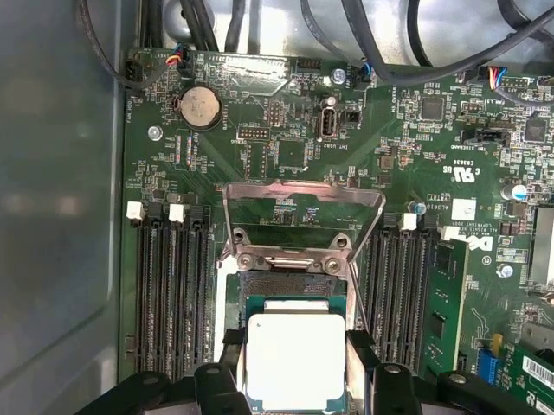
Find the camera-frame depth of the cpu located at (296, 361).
About 14.2 cm
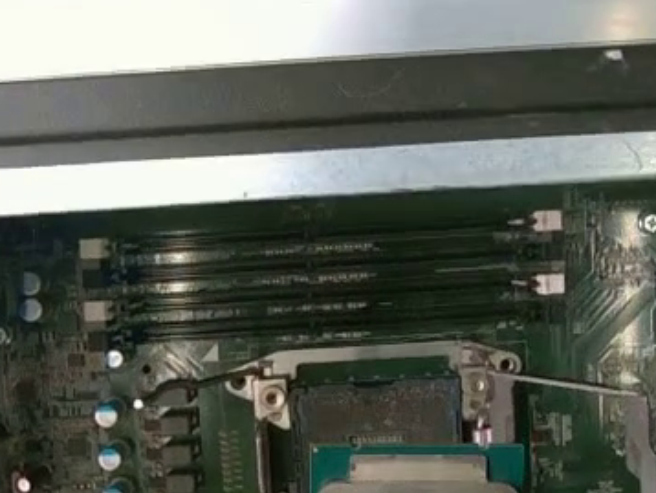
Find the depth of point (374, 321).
About 25.1 cm
